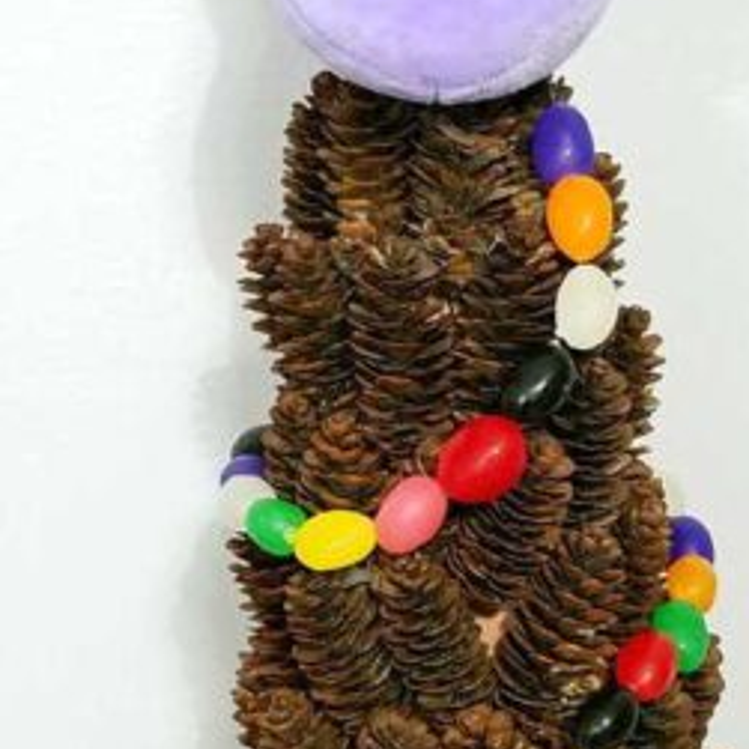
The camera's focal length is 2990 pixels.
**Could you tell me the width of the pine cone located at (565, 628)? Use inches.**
1 in

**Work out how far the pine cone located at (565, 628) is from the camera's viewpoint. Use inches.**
25 in

